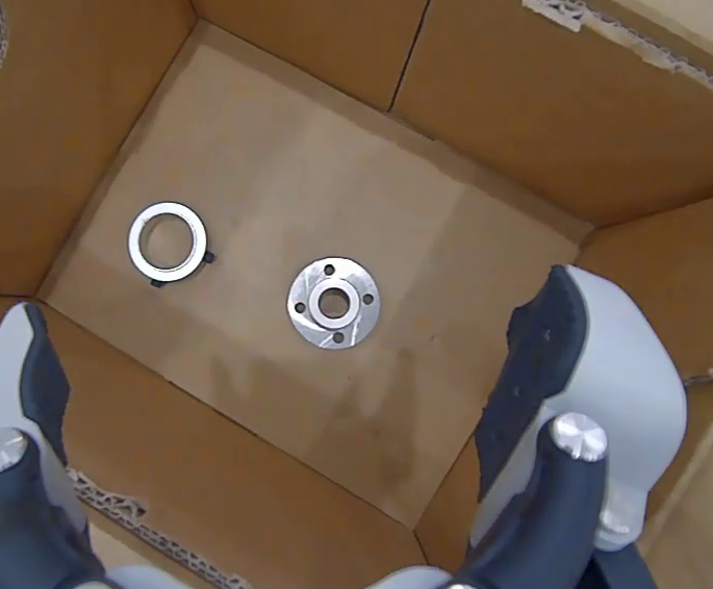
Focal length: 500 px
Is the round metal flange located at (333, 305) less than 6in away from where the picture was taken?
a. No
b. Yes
a. No
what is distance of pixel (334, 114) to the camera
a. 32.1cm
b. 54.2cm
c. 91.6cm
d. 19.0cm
a. 32.1cm
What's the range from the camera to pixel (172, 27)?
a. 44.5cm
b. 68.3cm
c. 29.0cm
c. 29.0cm
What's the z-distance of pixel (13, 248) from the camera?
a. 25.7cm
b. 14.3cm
a. 25.7cm
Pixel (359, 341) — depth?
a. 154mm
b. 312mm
b. 312mm
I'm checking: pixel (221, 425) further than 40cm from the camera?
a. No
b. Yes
a. No
